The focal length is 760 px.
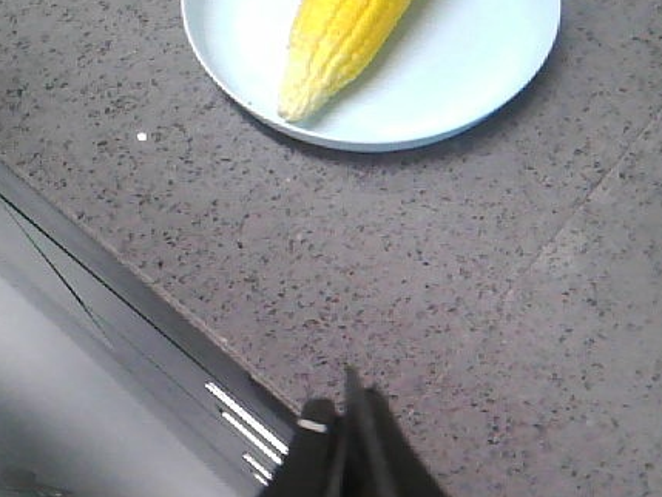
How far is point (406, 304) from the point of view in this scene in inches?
12.54

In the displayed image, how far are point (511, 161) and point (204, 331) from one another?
0.16 metres

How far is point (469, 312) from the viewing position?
31.7 centimetres

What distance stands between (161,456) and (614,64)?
0.94m

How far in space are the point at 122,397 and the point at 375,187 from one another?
0.93 metres

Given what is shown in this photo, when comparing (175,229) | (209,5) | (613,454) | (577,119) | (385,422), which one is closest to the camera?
(385,422)

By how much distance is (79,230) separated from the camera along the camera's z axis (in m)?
0.34

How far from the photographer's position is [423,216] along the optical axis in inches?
13.30

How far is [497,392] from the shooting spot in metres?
0.30

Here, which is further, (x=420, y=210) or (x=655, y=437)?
(x=420, y=210)

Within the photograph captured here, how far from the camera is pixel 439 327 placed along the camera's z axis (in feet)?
1.03

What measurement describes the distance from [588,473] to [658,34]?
227 millimetres

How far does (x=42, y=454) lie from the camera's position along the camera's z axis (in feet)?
3.74

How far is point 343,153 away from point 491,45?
0.10 meters

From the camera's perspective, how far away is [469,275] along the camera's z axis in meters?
0.33

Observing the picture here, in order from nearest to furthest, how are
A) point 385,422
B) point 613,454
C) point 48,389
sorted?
point 385,422, point 613,454, point 48,389

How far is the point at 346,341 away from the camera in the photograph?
311 millimetres

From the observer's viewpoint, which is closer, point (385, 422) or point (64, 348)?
point (385, 422)

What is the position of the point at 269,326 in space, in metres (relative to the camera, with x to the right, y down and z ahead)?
(-0.026, 0.032, 0.314)

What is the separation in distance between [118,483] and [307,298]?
91.2 cm

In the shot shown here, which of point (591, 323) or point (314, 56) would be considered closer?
point (591, 323)

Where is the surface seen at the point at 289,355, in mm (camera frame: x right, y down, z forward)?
(-17, 44, 308)

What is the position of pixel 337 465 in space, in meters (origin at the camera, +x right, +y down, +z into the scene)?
(0.001, 0.026, 0.091)
